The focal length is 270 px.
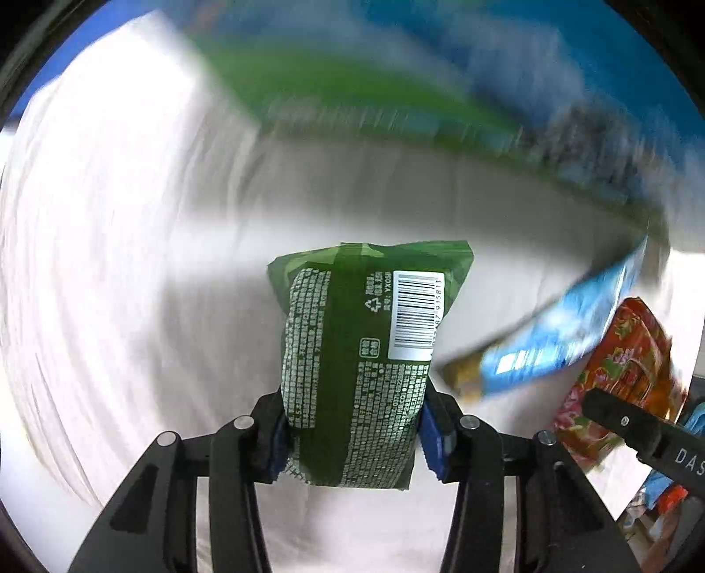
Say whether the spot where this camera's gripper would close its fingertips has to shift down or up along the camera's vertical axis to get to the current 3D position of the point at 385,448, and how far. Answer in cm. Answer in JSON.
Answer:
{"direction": "down", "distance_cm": 1.9}

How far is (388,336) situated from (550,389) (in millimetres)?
92

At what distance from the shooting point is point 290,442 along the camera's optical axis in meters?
0.082

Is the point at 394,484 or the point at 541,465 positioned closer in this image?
the point at 541,465

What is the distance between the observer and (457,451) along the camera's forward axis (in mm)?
65

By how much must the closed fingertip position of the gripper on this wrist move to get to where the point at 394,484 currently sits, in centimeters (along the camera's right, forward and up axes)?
(1.8, -3.7, -4.3)

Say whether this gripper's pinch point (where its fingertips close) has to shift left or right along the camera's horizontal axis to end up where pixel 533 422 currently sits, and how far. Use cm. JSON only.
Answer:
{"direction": "right", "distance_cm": 8.9}

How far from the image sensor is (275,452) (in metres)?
0.067

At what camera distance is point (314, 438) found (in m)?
0.084

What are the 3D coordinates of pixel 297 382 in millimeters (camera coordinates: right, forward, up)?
(-18, 83, -26)

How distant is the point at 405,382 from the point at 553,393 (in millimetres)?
85

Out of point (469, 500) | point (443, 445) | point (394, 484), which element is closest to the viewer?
point (469, 500)

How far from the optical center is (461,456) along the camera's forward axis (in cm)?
6.3

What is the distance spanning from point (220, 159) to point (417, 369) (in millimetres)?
129

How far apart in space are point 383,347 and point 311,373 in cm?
2.4

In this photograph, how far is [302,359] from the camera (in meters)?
0.082

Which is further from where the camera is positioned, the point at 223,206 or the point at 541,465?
the point at 223,206

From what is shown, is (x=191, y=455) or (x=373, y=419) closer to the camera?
(x=191, y=455)

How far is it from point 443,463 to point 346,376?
40 mm

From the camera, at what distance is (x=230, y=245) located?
10.9 centimetres

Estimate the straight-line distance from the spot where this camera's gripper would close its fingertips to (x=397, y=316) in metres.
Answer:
0.058

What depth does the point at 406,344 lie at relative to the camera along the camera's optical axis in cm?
8.3

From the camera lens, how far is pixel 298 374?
0.082 metres

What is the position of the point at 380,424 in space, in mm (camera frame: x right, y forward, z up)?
(10, 86, -42)

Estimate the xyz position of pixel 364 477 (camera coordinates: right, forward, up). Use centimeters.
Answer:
(0.4, 9.0, -7.0)

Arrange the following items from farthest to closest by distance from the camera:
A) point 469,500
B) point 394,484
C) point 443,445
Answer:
point 394,484
point 443,445
point 469,500

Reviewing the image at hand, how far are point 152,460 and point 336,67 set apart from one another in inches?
5.25
